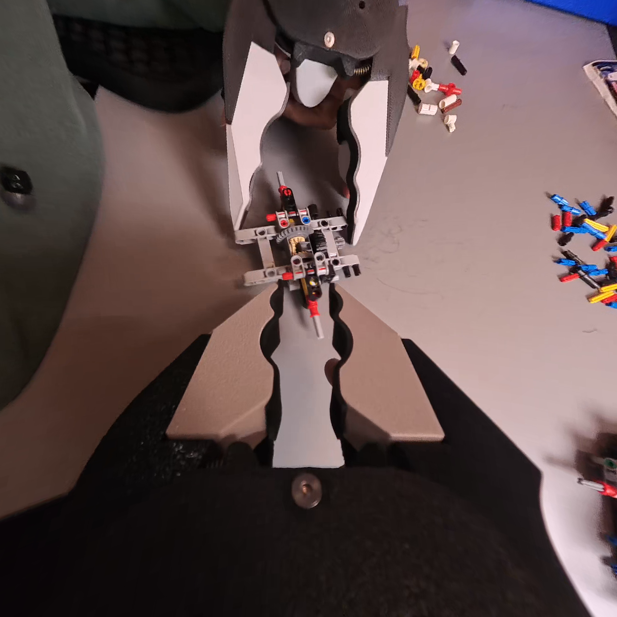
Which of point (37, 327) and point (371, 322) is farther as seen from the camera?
point (37, 327)

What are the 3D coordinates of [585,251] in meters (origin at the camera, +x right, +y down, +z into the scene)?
(0.257, -0.053, 0.240)

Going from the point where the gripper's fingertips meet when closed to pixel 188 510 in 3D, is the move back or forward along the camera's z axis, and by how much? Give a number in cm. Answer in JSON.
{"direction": "back", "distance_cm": 10.6}

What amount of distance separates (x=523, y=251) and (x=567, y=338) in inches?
3.22

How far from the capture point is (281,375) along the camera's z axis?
183mm

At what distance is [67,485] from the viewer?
15.3 cm

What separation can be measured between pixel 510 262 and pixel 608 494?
174 millimetres

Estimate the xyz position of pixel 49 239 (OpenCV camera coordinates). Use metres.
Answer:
(-0.171, -0.046, 0.171)

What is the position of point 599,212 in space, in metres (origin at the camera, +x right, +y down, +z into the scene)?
(0.280, -0.093, 0.249)

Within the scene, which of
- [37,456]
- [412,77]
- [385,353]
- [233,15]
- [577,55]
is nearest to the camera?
[385,353]

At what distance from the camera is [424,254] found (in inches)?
8.69

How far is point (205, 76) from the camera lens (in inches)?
8.84

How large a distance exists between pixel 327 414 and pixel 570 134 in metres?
0.39

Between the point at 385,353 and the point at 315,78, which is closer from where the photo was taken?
the point at 385,353

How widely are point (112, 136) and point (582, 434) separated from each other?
44.2 cm

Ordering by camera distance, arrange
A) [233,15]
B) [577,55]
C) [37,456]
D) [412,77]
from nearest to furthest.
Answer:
1. [233,15]
2. [37,456]
3. [412,77]
4. [577,55]

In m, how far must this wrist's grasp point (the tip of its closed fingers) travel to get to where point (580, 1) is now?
0.52

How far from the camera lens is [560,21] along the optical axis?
32.7 cm

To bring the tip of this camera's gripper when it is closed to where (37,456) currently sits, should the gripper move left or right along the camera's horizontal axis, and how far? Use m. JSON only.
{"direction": "left", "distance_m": 0.162}

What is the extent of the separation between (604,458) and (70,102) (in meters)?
0.47

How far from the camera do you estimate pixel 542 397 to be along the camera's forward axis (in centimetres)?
20.0

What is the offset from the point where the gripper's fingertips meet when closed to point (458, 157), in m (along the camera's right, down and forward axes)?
(0.146, -0.133, 0.100)

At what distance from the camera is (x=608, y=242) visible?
0.24 metres

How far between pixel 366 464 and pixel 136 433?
0.180 ft

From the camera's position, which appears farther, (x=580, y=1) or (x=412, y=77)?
(x=580, y=1)

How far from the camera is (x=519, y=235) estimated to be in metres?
0.24

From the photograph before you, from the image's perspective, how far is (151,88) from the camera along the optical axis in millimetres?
214
